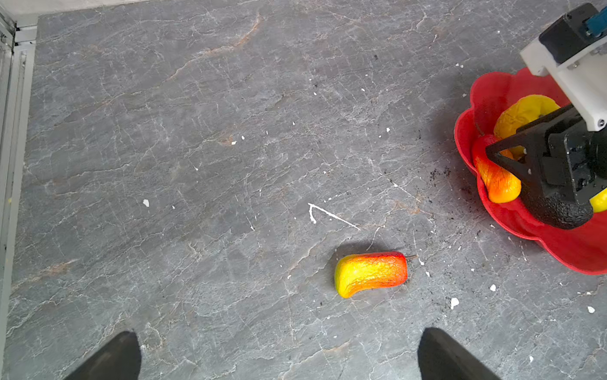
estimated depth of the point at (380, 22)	493 mm.
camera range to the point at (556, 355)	342 mm.
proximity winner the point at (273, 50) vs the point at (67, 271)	The point at (67, 271).
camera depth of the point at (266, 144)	391 mm.
